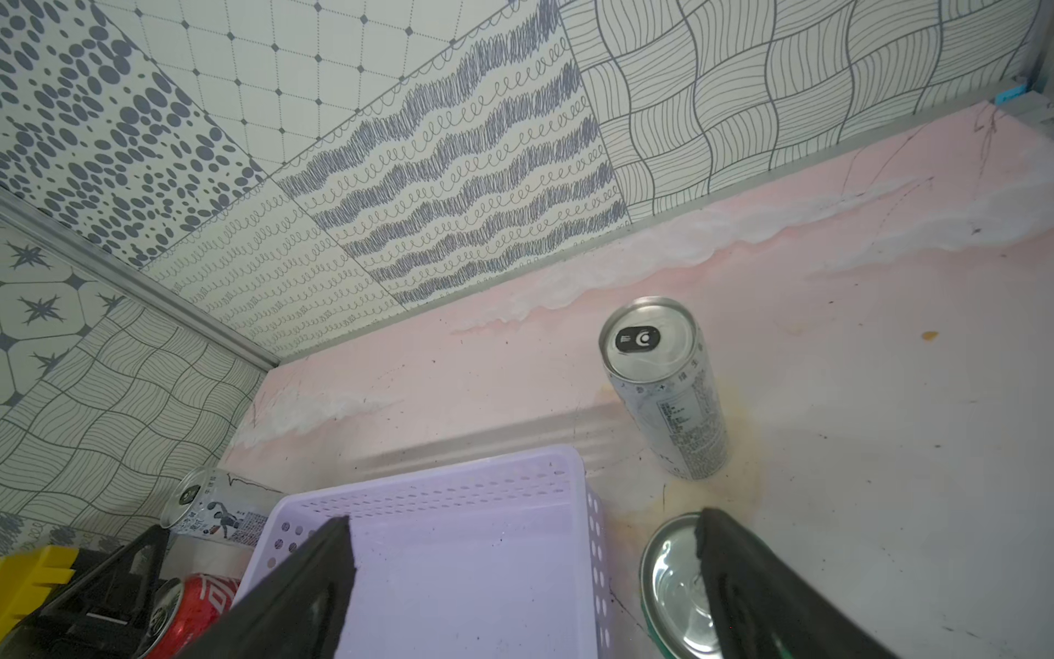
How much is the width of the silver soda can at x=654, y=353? 49 mm
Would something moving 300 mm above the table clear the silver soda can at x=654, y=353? yep
